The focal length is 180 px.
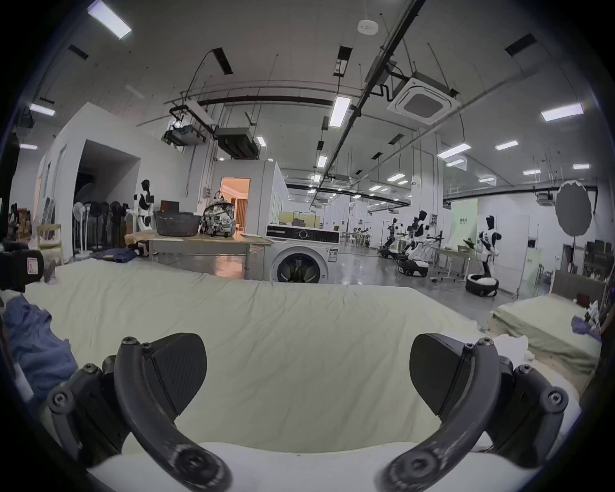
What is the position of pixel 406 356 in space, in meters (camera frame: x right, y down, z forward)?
(0.252, 0.278, 0.363)

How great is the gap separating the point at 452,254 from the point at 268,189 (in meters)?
5.968

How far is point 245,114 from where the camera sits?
5.478 metres

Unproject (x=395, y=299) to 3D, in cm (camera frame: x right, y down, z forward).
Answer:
(40.7, 24.8, 76.0)

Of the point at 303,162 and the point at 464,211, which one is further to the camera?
the point at 303,162

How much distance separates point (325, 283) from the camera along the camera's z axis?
1.474 m

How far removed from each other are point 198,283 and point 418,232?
4355mm

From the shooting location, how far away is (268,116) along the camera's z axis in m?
5.645

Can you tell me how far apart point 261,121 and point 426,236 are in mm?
6857

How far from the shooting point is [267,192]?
616.1 cm

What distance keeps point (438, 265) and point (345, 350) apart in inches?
242.96

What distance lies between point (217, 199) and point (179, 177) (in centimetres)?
552.4

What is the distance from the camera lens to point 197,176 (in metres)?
5.208

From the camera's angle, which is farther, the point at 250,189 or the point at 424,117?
the point at 250,189

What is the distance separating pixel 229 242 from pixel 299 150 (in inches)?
299.95

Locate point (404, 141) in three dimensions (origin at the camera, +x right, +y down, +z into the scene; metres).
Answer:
(4.120, -4.463, 6.204)

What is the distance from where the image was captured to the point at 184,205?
17.178 ft

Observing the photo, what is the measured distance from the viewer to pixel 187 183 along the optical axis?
17.010 feet

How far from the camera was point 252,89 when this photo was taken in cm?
342.7

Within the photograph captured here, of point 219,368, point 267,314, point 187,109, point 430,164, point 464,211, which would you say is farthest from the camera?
point 430,164

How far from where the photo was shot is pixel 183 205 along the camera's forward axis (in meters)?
5.241

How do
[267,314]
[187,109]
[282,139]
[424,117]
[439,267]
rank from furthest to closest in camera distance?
[282,139] → [439,267] → [187,109] → [424,117] → [267,314]

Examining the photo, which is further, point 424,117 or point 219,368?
point 424,117
